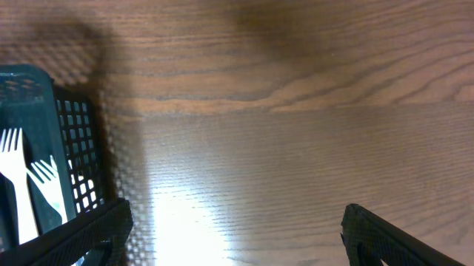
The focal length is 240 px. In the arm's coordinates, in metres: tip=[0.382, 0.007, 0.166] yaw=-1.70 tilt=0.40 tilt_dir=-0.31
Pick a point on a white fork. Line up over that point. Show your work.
White fork: pixel (12, 159)
Going straight down, the gripper lands at: (223, 157)
Gap right in the image ≈ -0.217 m
Gap up in the image ≈ -0.001 m
Image right, in the arm's axes = (cos(yaw), sin(yaw)) = (cos(-1.70), sin(-1.70)) = (-0.129, -0.992)
Image up, in the arm's axes = (-sin(yaw), cos(yaw)) = (0.992, -0.129)
Move = gap right * image right + gap up * image up = -0.217 * (-0.129, -0.992) + (-0.001) * (0.992, -0.129) = (0.027, 0.215) m
Goal = tip + move = (0.382, 0.007) + (0.027, 0.215) = (0.409, 0.222) m
Length of the move = sqrt(0.027^2 + 0.215^2) = 0.217 m
Lined up to begin with (within 0.02 m)? 0.217 >= 0.02, so no
